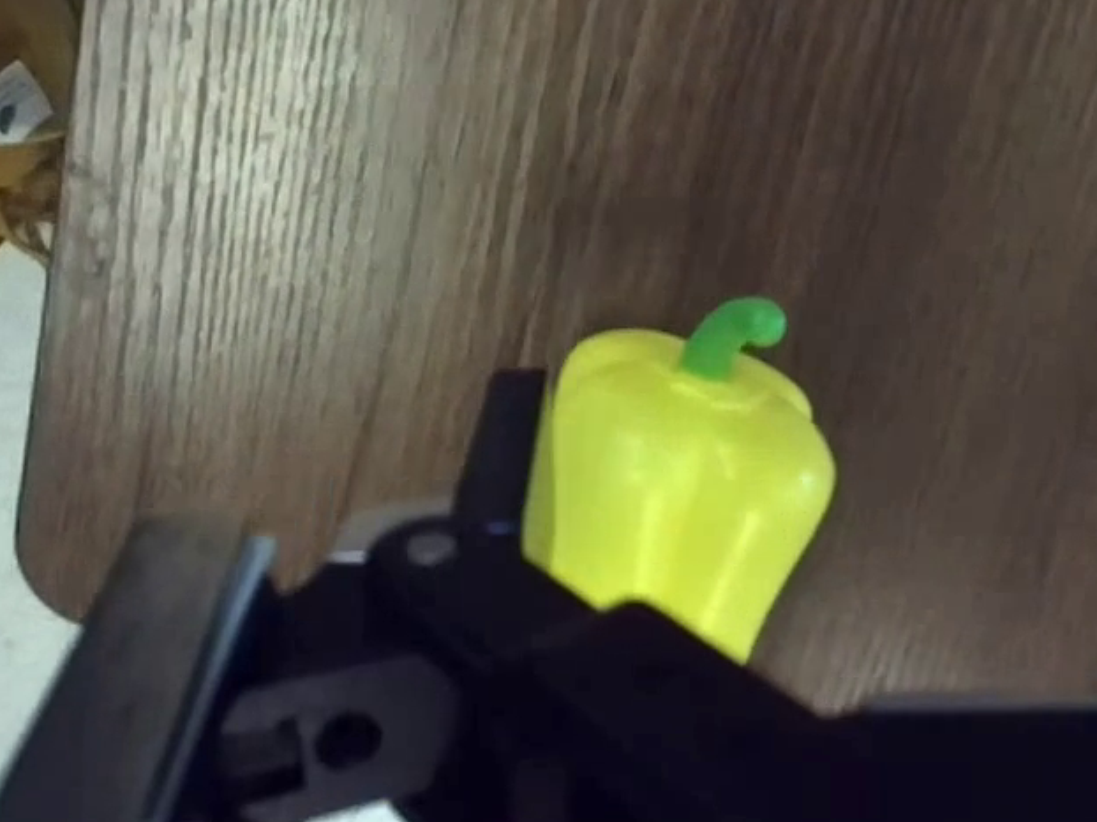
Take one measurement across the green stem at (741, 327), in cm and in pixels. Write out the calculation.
Actual size ≈ 1.9 cm
Opposite edges: (683, 370), (776, 303)
Apparent size = √((776 − 683)² + (370 − 303)²) = 115 px
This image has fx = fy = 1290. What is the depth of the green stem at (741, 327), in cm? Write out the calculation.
Distance = focal length × actual size / apparent size = 1290 × 1.9 / 115 = 21.3 cm
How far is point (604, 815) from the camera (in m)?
0.096
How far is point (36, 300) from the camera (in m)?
0.898
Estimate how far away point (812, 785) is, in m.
0.079
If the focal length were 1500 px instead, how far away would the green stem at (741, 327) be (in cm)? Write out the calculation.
Distance = focal length × actual size / apparent size = 1500 × 1.9 / 115 = 24.8 cm
